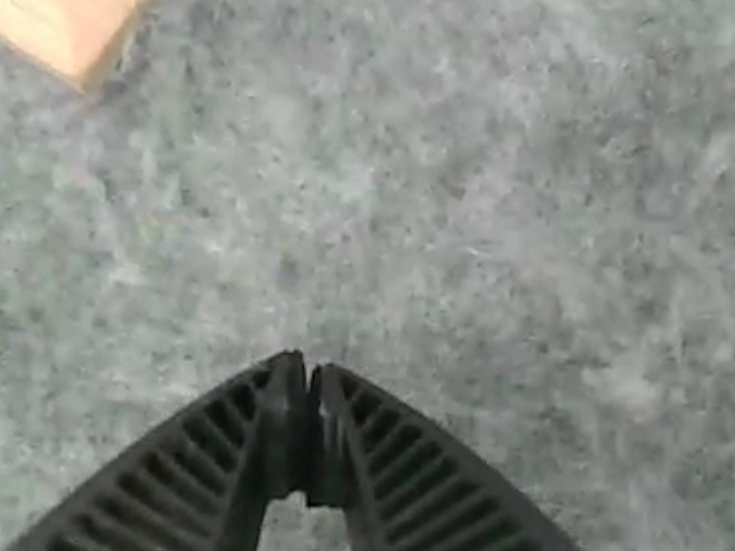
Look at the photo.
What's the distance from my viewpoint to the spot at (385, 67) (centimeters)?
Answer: Its depth is about 14.0 cm.
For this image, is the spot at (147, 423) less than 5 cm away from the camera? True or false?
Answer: false
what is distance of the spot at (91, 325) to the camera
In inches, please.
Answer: It's roughly 5.3 in from the lens.
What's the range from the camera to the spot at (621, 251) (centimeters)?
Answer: 14.4 cm from the camera.
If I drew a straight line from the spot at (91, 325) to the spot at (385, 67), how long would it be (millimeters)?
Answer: Roughly 59 mm.
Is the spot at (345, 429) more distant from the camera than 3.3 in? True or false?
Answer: true
